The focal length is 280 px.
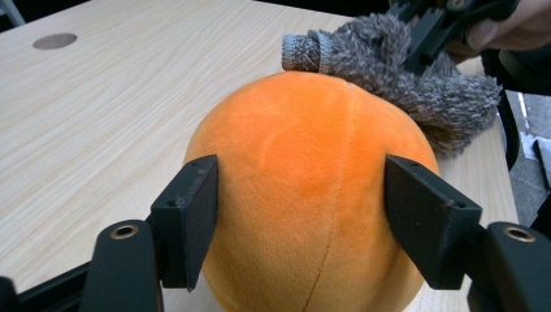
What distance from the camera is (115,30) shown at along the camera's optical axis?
0.390 meters

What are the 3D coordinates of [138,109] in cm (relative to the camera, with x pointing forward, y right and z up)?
(26.8, -13.1, 4.4)

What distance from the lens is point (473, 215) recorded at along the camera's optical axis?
6.5cm

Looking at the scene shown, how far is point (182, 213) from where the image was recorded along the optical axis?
64mm

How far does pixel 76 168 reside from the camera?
0.216m

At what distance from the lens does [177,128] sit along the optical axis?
9.85 inches

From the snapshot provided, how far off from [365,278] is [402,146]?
0.147ft

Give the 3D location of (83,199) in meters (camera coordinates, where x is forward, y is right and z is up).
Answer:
(0.197, -0.135, -0.030)

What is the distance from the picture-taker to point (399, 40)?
138 mm

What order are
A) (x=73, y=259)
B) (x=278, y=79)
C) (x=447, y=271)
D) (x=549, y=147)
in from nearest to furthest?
(x=447, y=271), (x=278, y=79), (x=73, y=259), (x=549, y=147)

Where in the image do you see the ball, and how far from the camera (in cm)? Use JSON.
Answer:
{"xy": [312, 169], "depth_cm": 8.7}

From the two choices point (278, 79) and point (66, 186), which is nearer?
point (278, 79)

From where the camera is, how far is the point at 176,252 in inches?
2.62

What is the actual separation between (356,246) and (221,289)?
4.7 centimetres

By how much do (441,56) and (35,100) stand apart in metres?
0.349

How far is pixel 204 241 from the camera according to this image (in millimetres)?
80

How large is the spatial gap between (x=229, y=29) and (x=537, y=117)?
5.451ft

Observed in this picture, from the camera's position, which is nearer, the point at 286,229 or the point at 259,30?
the point at 286,229
